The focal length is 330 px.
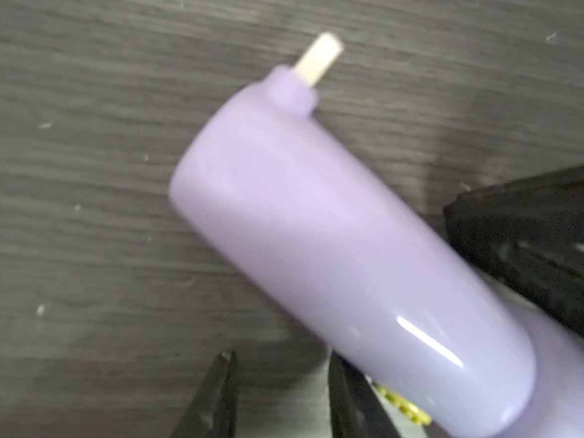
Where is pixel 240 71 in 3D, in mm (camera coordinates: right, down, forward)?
(-15, -40, 90)

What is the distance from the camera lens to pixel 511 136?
111 mm

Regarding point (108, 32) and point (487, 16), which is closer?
point (108, 32)

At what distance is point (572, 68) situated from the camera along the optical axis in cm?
11.3

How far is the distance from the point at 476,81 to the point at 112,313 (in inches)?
5.02

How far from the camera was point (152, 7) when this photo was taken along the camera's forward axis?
0.272ft

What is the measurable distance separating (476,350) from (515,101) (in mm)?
80

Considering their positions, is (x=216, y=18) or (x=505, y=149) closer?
(x=216, y=18)

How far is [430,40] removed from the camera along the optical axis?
0.331 ft

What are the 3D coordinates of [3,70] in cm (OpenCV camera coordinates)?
(-7.3, -3.5, 7.7)

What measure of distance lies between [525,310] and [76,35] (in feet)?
0.43

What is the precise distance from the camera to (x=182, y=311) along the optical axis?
0.311 ft

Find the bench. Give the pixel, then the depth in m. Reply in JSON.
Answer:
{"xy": [0, 105], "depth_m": 0.078}

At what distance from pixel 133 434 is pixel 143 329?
0.090 feet

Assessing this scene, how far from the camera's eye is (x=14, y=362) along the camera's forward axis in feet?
0.28

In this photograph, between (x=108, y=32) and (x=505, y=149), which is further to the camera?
(x=505, y=149)

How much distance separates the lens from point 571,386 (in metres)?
0.07

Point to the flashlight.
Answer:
(334, 247)

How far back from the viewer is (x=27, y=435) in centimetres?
9.0
